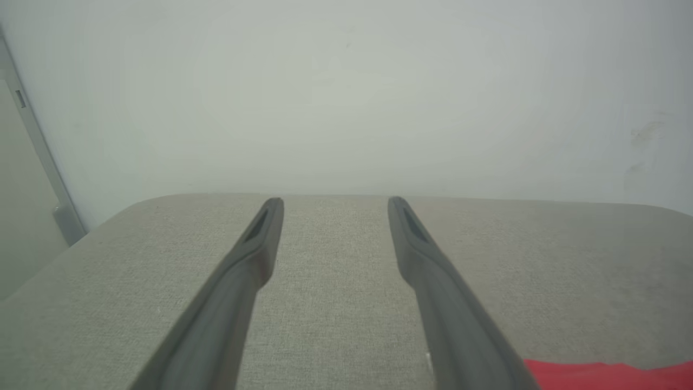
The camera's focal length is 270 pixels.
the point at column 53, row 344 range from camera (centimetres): 21.9
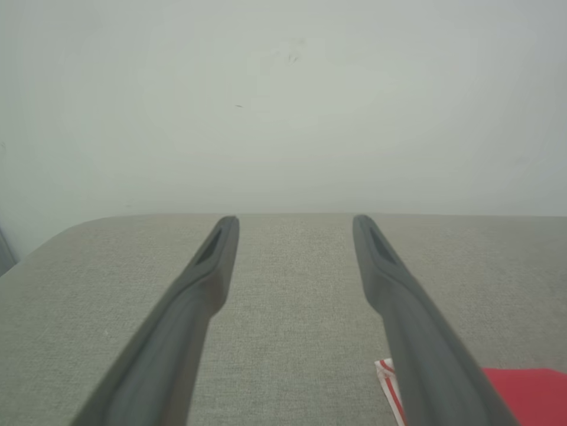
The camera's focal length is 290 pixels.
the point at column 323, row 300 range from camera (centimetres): 31.8
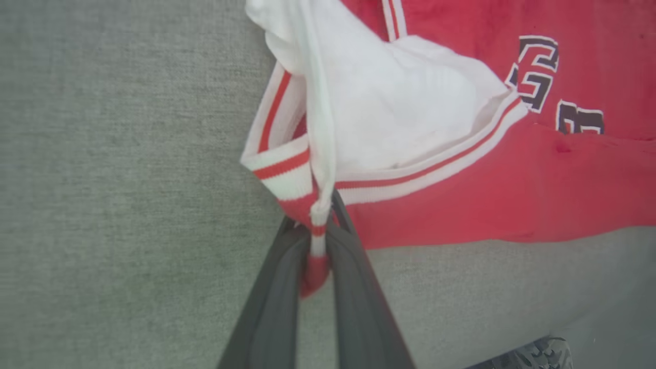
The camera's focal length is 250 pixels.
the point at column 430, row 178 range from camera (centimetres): 12.3
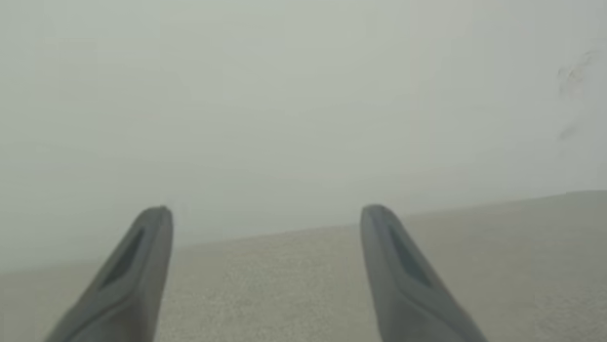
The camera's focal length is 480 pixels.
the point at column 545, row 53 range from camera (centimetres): 67.9
